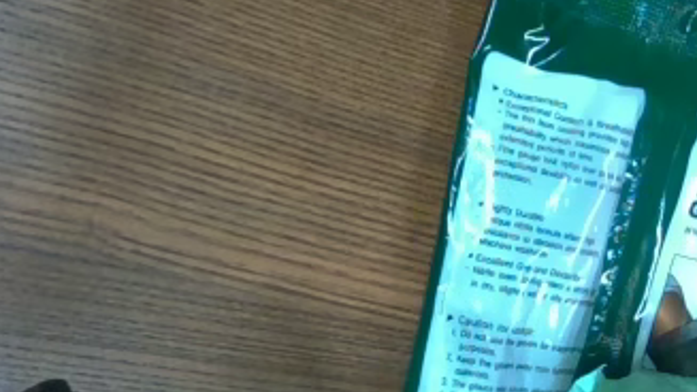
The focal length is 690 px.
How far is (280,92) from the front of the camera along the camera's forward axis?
0.20 metres

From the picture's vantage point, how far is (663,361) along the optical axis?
0.21 metres

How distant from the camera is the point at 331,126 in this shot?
203mm

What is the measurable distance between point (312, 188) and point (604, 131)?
0.287 feet

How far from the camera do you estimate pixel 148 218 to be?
0.20 m

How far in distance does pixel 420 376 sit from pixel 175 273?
74 millimetres

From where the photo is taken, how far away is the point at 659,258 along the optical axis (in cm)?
20.4

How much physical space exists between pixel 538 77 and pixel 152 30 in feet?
0.35

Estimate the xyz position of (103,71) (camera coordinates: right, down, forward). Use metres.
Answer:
(-0.065, -0.034, 0.196)

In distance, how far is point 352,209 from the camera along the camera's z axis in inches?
8.07

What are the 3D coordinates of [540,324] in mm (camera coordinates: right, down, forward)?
(56, 38, 197)

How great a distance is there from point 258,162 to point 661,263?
12.5 cm

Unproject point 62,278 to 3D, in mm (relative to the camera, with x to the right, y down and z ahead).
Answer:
(-75, 22, 197)

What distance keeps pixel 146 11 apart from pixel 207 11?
0.02 metres

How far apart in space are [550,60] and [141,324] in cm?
13.6

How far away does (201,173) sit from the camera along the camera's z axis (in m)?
0.20

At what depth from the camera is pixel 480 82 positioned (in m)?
0.20

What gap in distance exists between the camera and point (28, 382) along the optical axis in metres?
0.20
